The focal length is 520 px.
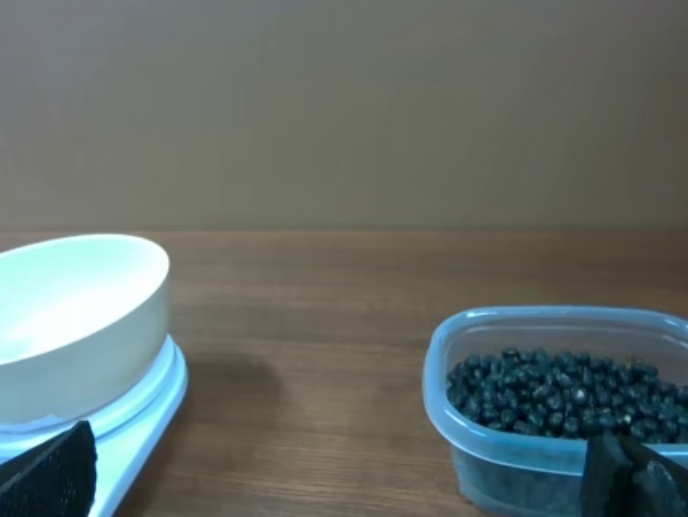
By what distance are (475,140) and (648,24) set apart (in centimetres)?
18.7

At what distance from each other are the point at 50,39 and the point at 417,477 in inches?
23.59

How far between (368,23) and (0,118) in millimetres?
466

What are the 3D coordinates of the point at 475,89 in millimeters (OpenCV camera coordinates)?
(136, -174, 538)

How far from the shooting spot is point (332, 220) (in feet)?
2.08

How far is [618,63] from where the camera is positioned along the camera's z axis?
50.5 centimetres

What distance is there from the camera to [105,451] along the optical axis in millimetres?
308

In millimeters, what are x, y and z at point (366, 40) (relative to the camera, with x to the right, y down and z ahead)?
(23, -221, 533)

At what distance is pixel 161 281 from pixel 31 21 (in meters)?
0.44

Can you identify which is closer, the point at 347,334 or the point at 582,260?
the point at 347,334

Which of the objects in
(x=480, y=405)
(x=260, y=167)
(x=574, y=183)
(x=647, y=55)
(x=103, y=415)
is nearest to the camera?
(x=480, y=405)

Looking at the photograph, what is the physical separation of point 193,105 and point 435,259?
0.32m

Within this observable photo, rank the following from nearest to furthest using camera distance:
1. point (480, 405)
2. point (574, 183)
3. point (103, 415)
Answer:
1. point (480, 405)
2. point (103, 415)
3. point (574, 183)

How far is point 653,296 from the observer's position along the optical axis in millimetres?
455

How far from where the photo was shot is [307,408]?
1.194ft

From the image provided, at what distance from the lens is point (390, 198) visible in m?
0.61

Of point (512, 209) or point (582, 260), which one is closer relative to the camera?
point (582, 260)

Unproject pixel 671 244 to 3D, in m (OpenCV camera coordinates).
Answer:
(0.341, -0.014, 0.536)

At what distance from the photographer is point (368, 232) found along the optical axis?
619 mm

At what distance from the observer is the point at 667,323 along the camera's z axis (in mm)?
298

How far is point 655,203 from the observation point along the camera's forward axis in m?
0.56

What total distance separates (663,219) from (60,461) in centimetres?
63.2

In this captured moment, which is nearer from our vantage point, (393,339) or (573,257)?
(393,339)
